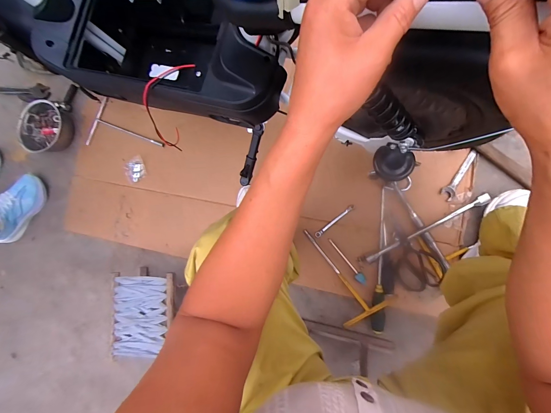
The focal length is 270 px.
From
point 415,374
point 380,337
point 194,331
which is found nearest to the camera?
point 194,331

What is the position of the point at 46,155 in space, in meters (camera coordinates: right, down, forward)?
(-0.827, -0.186, 0.982)

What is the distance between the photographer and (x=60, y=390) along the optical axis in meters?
0.962

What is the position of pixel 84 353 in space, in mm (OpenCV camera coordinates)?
(-666, 512, 947)

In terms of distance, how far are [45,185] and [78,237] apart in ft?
0.849

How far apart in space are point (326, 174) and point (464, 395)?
0.563m

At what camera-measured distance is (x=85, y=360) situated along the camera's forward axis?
37.75 inches

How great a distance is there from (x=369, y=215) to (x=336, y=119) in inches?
24.06

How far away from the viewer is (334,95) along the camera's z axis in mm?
190

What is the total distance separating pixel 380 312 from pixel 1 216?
128.1cm

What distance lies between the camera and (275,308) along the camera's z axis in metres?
0.374

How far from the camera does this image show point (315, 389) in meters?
0.254

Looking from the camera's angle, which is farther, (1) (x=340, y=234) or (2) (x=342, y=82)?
(1) (x=340, y=234)

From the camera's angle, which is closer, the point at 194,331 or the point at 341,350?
the point at 194,331

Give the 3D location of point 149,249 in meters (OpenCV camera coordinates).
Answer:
(-0.426, 0.145, 0.915)

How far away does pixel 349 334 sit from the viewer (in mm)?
759

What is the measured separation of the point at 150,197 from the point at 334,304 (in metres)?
0.687

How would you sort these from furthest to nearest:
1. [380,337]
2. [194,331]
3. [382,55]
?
[380,337]
[194,331]
[382,55]

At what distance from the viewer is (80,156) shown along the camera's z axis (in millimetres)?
999

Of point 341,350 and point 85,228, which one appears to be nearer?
point 341,350

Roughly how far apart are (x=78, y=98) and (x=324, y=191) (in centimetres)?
98.1

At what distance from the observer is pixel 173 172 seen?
89.1 cm

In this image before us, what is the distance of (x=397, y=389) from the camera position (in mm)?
423
